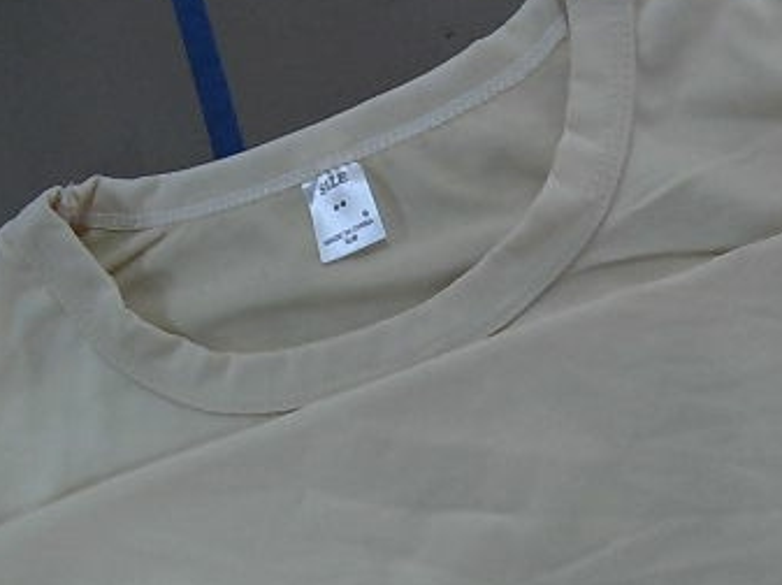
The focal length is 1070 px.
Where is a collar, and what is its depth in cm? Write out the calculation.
Pixel: (384, 360)
Edges: (92, 342), (633, 96)
Size in pixels = sqrt((633 - 92)^2 + (342 - 96)^2) = 594 px
Actual size: about 17.4 cm
Depth = focal length * actual size / size in pixels = 1070 * 17.4 / 594 = 31.3 cm
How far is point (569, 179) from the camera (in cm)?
28.5
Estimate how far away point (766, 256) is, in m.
0.27
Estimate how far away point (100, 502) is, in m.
0.32
